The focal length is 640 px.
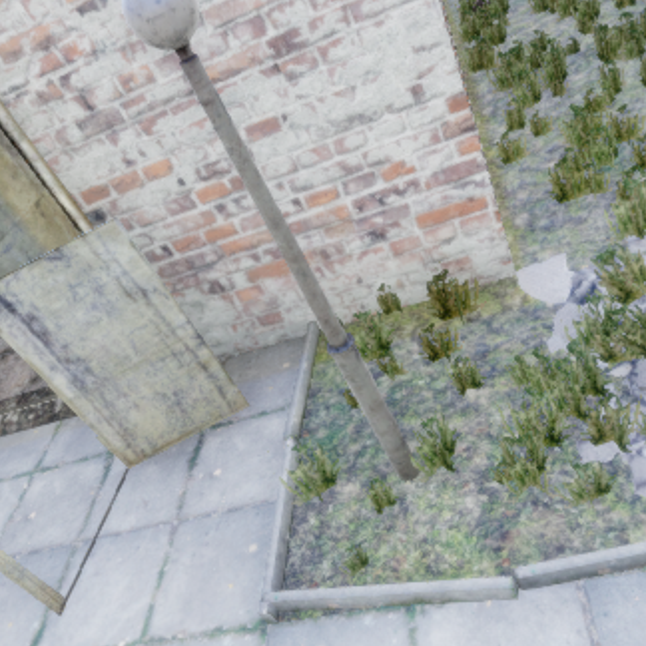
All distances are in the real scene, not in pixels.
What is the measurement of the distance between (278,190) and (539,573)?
3.62 metres

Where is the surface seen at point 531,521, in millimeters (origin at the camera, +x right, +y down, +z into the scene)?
(1324, 1257, 3935)

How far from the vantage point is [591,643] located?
10.7 ft

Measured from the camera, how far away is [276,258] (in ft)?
19.6

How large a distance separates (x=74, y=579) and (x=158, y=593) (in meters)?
0.76

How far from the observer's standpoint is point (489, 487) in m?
4.25

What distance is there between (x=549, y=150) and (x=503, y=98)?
1.97 m

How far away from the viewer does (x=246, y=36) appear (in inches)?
188

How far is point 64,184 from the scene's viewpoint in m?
5.68

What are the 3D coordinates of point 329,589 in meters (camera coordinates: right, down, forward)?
(0.05, 1.69, 4.01)

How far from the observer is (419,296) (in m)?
6.10

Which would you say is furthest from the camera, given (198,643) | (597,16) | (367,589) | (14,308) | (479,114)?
(597,16)

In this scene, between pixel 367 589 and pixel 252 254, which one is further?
pixel 252 254

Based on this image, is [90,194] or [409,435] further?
[90,194]

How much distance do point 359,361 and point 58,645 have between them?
3181 mm

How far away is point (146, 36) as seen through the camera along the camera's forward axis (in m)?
2.77

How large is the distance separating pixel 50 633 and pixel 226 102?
169 inches

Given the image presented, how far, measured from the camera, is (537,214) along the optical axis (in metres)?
6.45

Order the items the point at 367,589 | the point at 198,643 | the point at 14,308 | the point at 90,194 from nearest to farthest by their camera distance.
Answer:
1. the point at 367,589
2. the point at 198,643
3. the point at 14,308
4. the point at 90,194

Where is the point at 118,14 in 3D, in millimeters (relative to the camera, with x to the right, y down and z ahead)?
(-1466, -2225, 4769)

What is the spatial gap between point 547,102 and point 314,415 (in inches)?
216

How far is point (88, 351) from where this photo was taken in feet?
16.8

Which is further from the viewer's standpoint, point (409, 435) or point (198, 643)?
point (409, 435)
